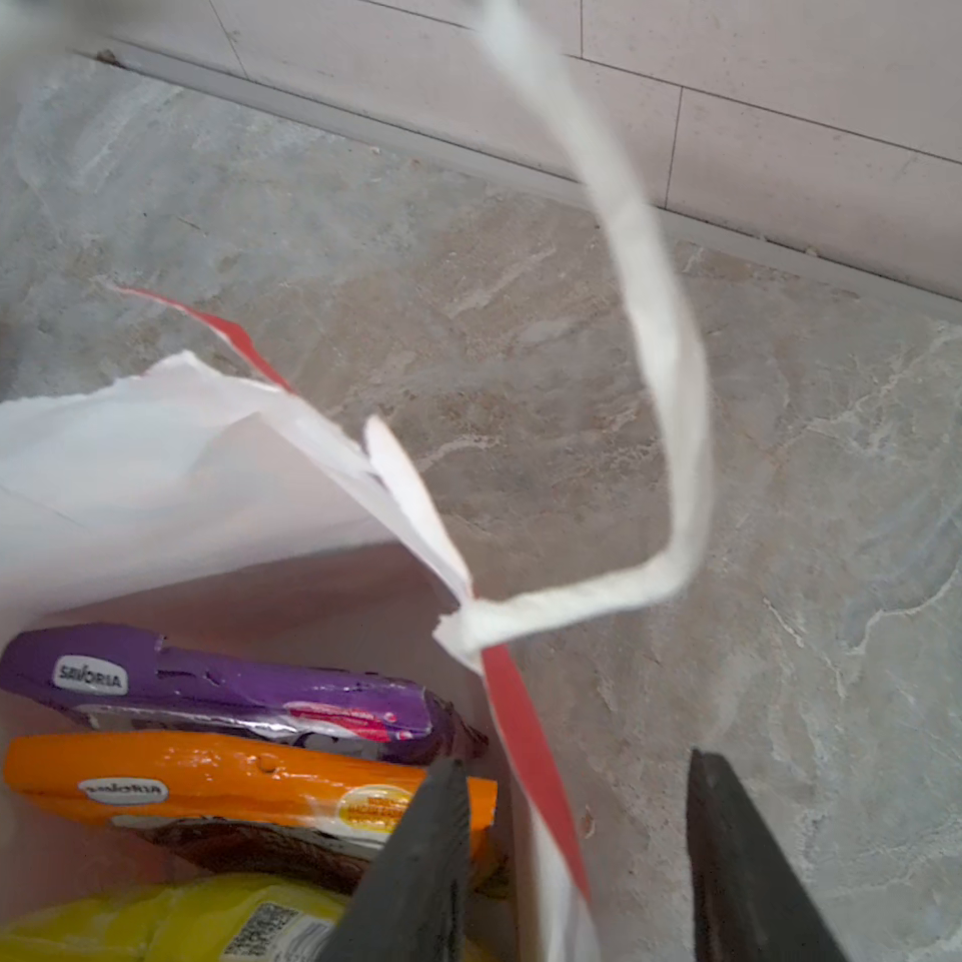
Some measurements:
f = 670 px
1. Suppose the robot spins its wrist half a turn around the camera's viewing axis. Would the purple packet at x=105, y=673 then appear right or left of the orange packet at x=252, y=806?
right
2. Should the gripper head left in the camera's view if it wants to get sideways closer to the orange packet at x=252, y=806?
yes
